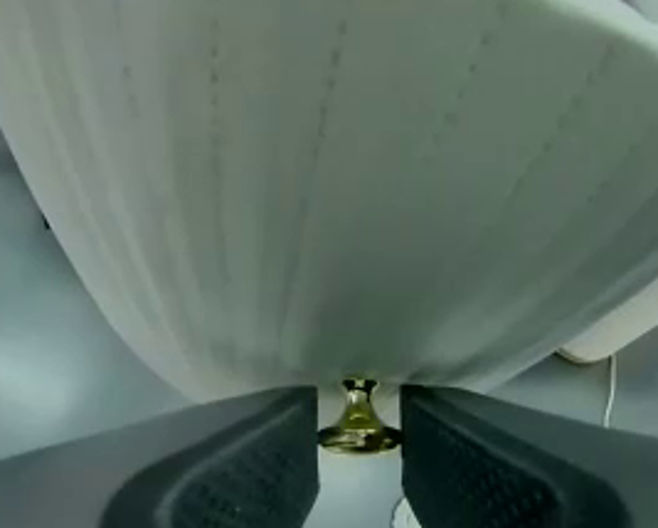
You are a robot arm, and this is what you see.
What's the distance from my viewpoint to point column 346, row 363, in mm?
Point column 346, row 363 sits about 111 millimetres away.
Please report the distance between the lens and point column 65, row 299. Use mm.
The camera is 726 millimetres from point column 65, row 299.
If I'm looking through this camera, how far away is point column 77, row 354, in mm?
Maybe 677 millimetres.
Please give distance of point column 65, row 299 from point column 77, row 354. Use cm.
Estimated: 13.0 centimetres.
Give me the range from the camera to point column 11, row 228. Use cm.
It's about 77.8 centimetres away.
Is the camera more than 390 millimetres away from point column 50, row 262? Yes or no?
yes
